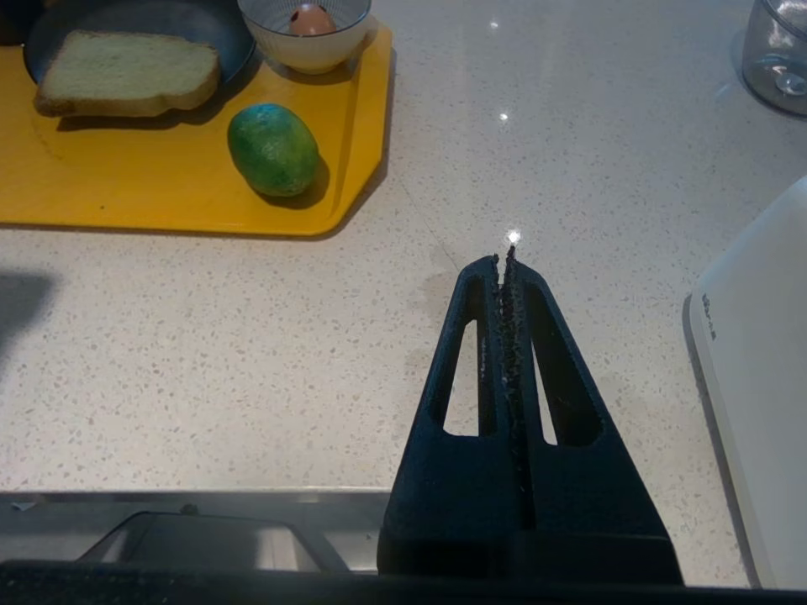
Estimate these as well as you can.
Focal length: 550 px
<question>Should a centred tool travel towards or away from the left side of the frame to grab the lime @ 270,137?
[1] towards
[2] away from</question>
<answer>1</answer>
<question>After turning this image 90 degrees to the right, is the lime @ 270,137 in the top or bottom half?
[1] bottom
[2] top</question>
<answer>2</answer>
